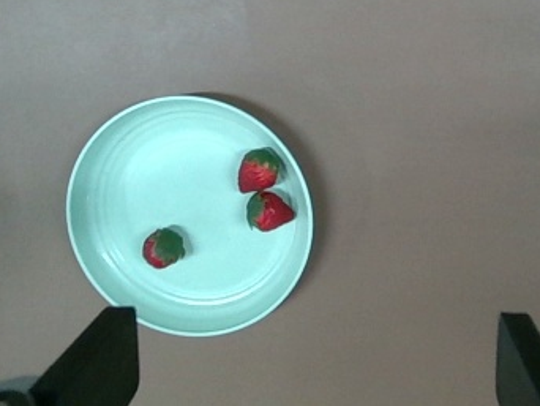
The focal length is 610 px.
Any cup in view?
No.
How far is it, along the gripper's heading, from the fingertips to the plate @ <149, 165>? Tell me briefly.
The plate @ <149, 165>: 0.333 m.
